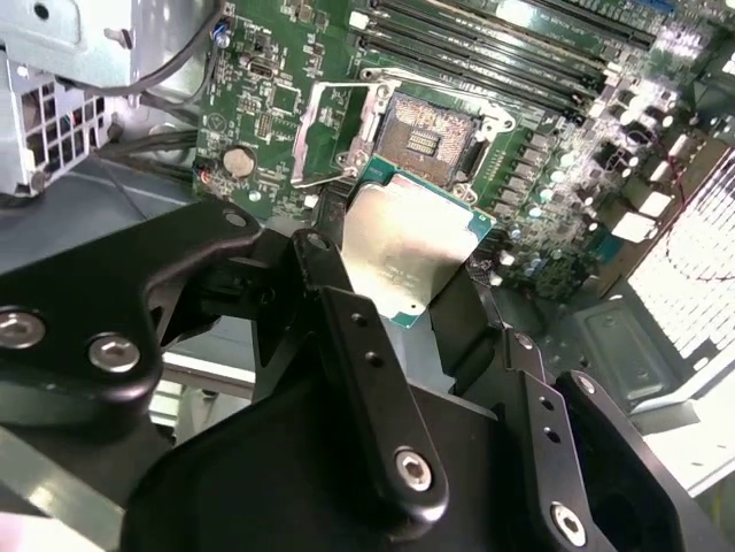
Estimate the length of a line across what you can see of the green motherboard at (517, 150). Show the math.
Physical size ≈ 32.2 cm
Edges: (198, 150), (696, 150)
Size in the image = 696 - 198 = 498 px
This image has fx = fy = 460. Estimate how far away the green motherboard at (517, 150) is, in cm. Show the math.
Depth = focal length × physical size / size in the image = 460 × 32.2 / 498 = 29.7 cm
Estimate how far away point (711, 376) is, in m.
0.23
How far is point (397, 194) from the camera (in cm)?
13.6
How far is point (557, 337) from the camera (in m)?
0.33
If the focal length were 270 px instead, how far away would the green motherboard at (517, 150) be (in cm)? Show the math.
Depth = focal length × physical size / size in the image = 270 × 32.2 / 498 = 17.5 cm
